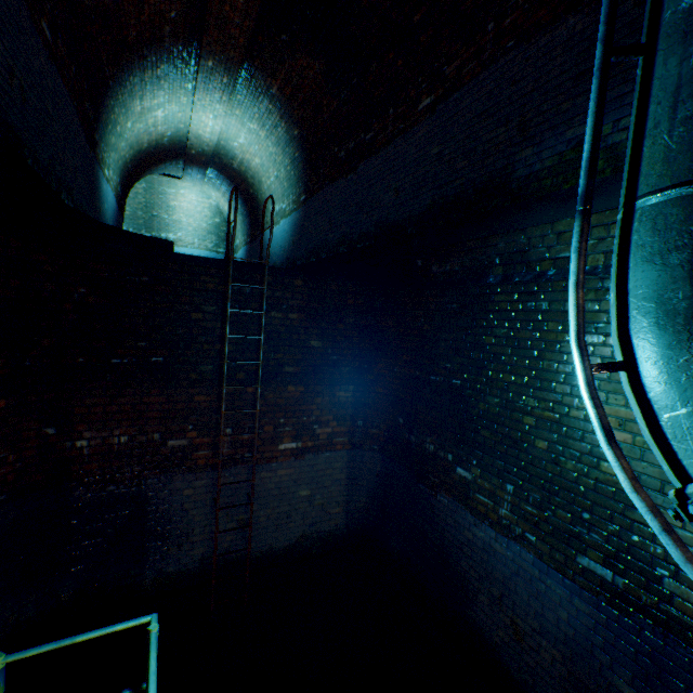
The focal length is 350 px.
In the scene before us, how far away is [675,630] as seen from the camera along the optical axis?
7.85 ft

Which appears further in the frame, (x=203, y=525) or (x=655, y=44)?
(x=203, y=525)

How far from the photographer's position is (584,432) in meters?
2.95

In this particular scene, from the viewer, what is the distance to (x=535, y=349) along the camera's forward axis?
337 centimetres

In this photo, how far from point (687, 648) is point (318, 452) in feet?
13.1

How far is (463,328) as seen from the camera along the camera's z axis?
4.17m

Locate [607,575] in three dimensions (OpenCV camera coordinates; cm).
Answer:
(208, 182, 276)

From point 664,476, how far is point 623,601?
1.06 meters

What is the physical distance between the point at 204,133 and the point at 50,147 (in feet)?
24.1

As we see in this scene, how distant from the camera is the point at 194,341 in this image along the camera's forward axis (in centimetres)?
429

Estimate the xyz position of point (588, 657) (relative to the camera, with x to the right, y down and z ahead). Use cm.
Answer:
(200, 257, 286)

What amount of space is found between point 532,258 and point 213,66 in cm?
836

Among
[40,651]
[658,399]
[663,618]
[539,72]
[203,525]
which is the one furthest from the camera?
[203,525]

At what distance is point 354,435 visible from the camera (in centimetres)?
546

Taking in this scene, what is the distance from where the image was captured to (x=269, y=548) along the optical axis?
5.04 m

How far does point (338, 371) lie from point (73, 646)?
14.5ft

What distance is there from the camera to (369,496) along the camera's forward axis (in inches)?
217

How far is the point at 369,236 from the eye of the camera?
20.3 ft

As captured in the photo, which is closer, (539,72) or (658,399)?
(658,399)

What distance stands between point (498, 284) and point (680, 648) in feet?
10.3

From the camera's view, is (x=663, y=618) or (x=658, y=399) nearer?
(x=658, y=399)

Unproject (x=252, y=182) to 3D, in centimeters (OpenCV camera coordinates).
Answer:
(-337, -590, 1246)

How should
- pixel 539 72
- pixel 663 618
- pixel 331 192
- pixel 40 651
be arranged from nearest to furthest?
1. pixel 40 651
2. pixel 663 618
3. pixel 539 72
4. pixel 331 192
